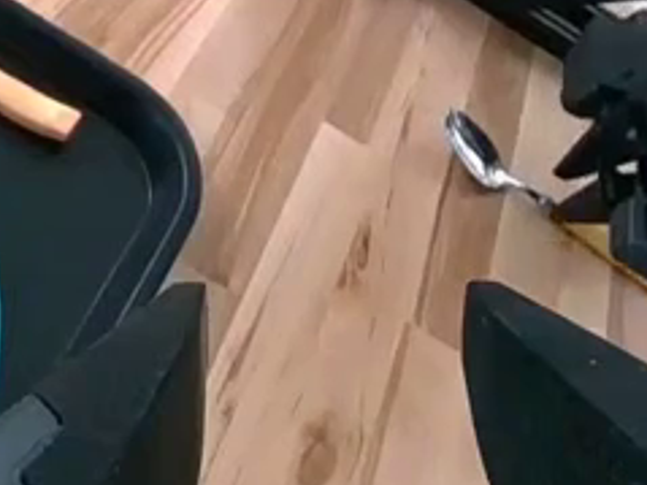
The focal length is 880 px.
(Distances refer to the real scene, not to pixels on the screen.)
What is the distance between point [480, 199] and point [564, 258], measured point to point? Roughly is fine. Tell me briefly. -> Around 7 cm.
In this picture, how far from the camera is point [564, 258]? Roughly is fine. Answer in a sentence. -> Its depth is about 59 cm.
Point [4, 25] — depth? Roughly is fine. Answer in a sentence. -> That's 45 cm.
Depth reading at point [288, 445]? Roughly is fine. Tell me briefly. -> 43 cm, roughly.
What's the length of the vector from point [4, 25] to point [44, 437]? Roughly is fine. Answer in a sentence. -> That's roughly 43 cm.
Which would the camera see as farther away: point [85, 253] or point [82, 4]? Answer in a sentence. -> Point [82, 4] is the more distant one.
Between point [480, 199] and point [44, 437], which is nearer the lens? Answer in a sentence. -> I'd say point [44, 437].
